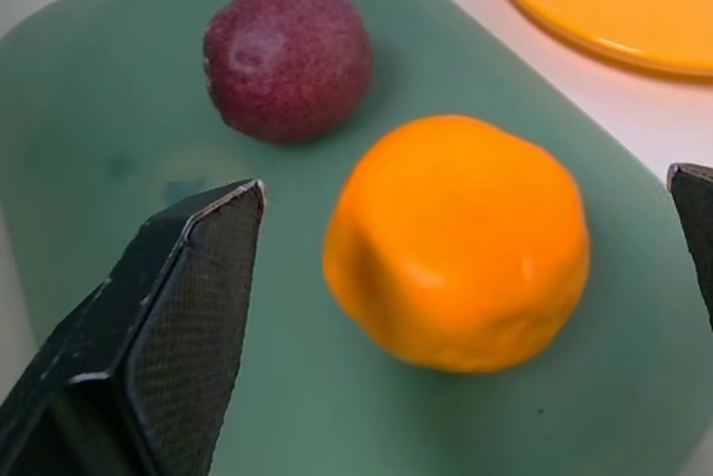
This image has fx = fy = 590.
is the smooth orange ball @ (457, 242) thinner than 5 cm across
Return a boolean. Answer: False
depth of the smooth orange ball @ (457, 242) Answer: Its depth is about 139 mm.
